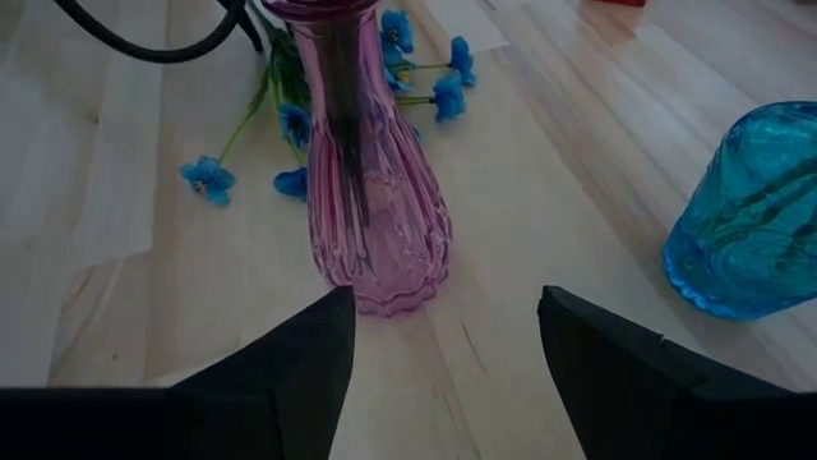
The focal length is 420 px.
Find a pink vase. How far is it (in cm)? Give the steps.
Position in the image: (378, 212)
Edges: (309, 161), (418, 141)
Size in pixels = sqrt((418 - 309)**2 + (161 - 141)**2) = 111 px
Physical size ~ 4.1 cm
Distance from the camera = focal length * physical size / size in pixels = 420 * 4.1 / 111 = 15.5 cm
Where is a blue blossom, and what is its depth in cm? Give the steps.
Position in the image: (211, 179)
Edges: (197, 192), (221, 167)
Size in pixels = sqrt((221 - 197)**2 + (192 - 167)**2) = 35 px
Physical size ~ 2.2 cm
Distance from the camera = focal length * physical size / size in pixels = 420 * 2.2 / 35 = 26.4 cm
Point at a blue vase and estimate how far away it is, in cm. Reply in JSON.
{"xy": [742, 243], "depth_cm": 15.6}
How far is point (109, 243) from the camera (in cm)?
23.8
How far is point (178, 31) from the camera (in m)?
0.37
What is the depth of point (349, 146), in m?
0.14
